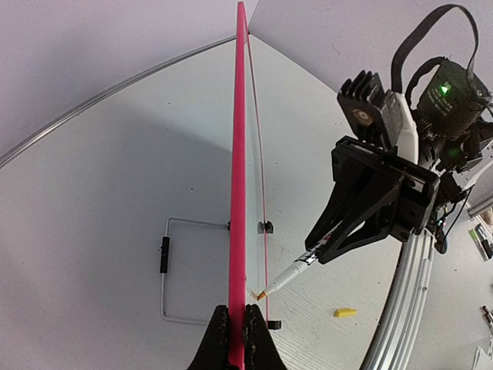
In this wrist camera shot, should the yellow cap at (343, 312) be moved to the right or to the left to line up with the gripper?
left
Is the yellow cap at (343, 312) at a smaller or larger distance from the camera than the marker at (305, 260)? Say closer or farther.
farther
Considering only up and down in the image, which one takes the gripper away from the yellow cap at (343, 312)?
up
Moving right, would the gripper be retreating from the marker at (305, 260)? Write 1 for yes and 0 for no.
0
